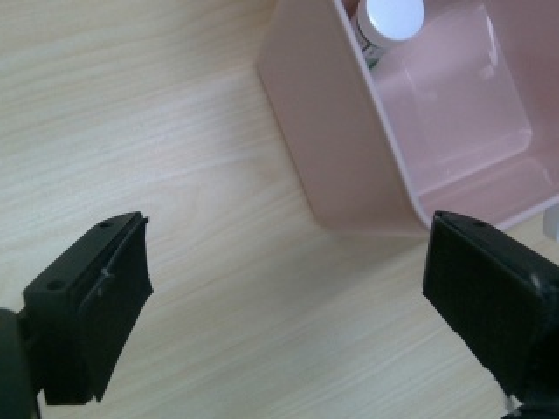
Question: Pixel (551, 358) from the box wall at (334, 147), distance? Reply in plain English.
Answer: Close to 0.146 m.

Question: farther from camera: pixel (194, 259) than the box wall at (334, 147)? (Y/N)
Answer: Y

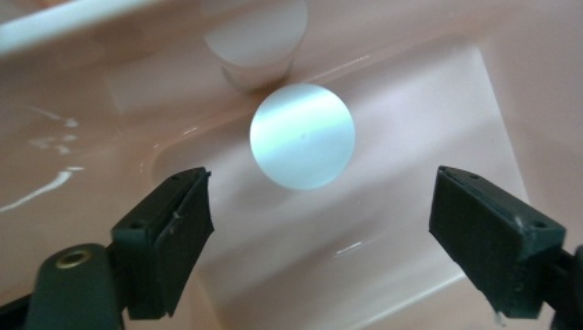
Question: Pixel (330, 249) from pixel (201, 99), distance? Reply in plain English.
Answer: Close to 0.111 m.

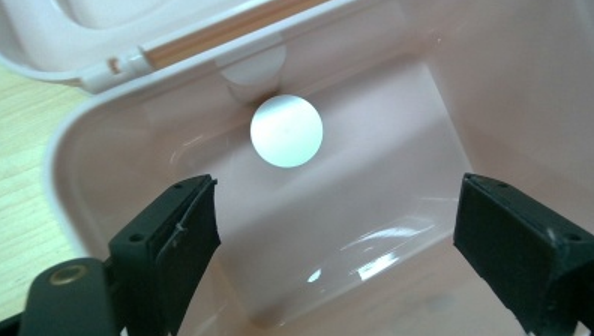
Question: The pink box floor at (347, 218) from pixel (12, 227), distance? Reply in plain English.
Answer: Close to 0.223 m.

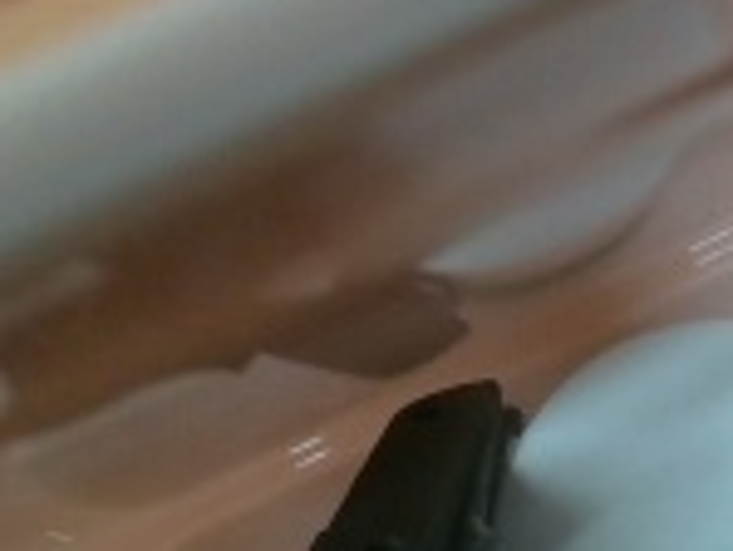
Question: Pixel (582, 415) from the pale blue ball at (725, 523), distance? Reply in plain English.
Answer: Close to 0.015 m.

